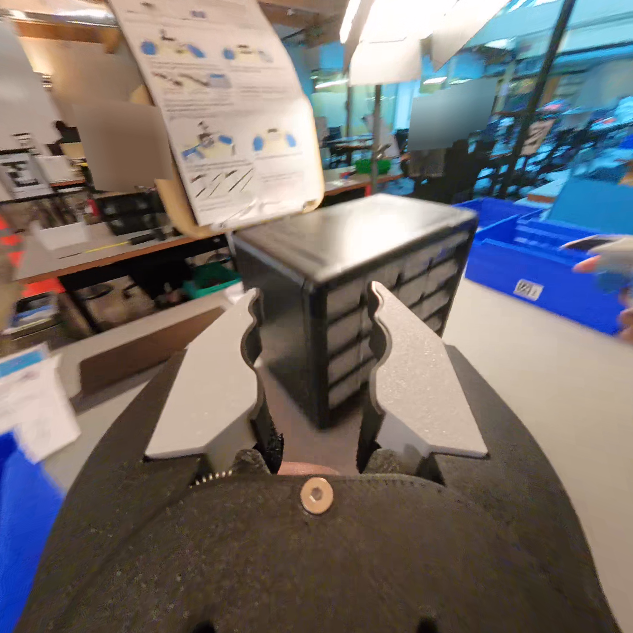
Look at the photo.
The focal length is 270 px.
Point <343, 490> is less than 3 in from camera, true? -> Yes.
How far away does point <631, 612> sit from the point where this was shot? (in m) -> Around 0.206 m.
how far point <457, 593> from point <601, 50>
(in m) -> Around 7.381 m.
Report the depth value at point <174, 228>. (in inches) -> Around 60.2 in.
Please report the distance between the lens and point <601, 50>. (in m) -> Around 4.161 m.
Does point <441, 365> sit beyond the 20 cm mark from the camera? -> No.
